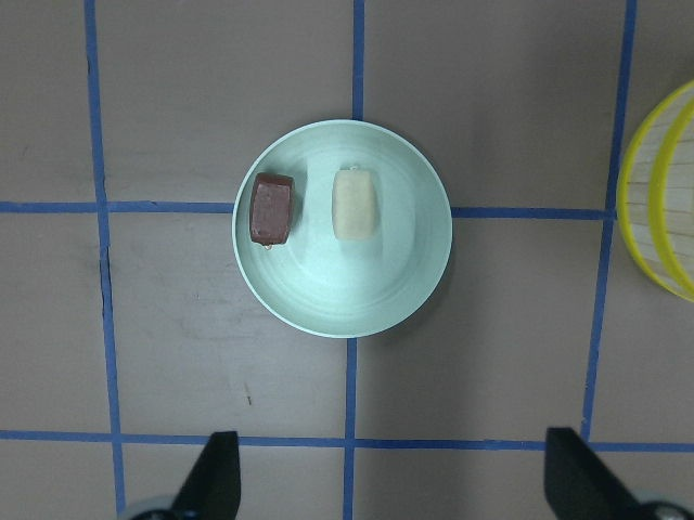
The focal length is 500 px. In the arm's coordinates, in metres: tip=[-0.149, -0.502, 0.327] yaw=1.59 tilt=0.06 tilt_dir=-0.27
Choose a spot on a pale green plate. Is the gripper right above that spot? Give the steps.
Pale green plate: pixel (333, 287)
Spot straight below the gripper: (368, 267)
Offset right in the image ≈ -0.033 m
Offset up in the image ≈ -0.020 m
Image right, in the arm's axes = (cos(yaw), sin(yaw)) = (cos(1.59), sin(1.59)) = (-0.019, 1.000)
Image up, in the arm's axes = (-sin(yaw), cos(yaw)) = (-1.000, -0.019)
Move = offset right × image right + offset up × image up = -0.033 × (-0.019, 1.000) + (-0.020) × (-1.000, -0.019) = (0.021, -0.033) m
New position = tip + move = (-0.149, -0.502) + (0.021, -0.033) = (-0.128, -0.535) m
Distance to move = √(0.021² + (-0.033)²) = 0.039 m
Lined up (within 0.02 m)? 0.039 ≥ 0.02, so no
